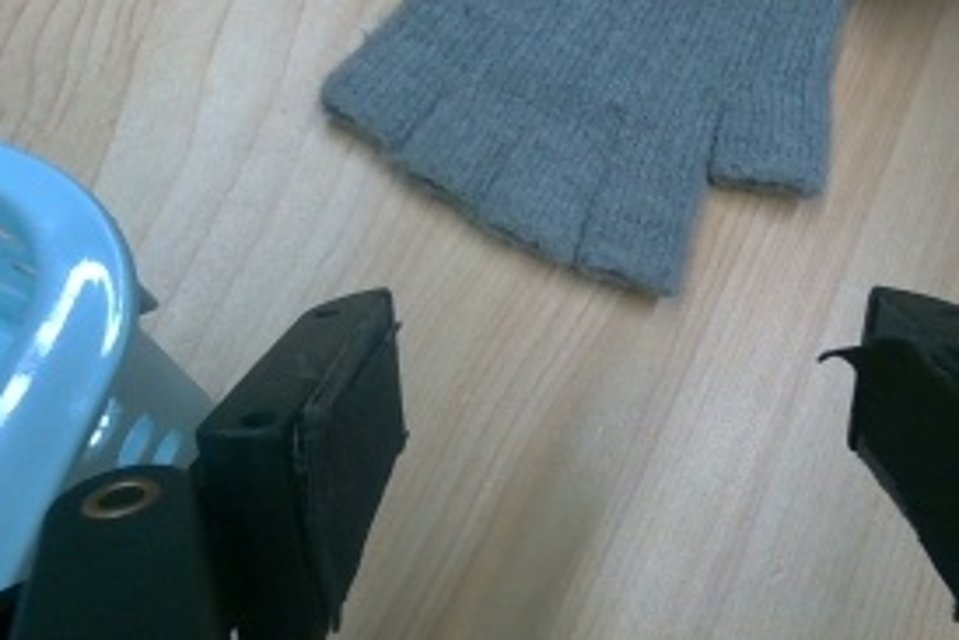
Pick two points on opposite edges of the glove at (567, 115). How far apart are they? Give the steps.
True span: about 12.0 cm
Opposite edges: (330, 115), (827, 115)
Span in pixels = 827 - 330 = 497 px
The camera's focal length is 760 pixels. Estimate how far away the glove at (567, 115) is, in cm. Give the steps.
Depth = focal length * true span / span in pixels = 760 * 12.0 / 497 = 18.4 cm
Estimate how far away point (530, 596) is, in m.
0.15
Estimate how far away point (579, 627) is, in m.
0.15
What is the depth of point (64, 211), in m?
0.08
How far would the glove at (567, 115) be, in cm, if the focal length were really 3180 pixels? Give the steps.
Depth = focal length * true span / span in pixels = 3180 * 12.0 / 497 = 76.8 cm
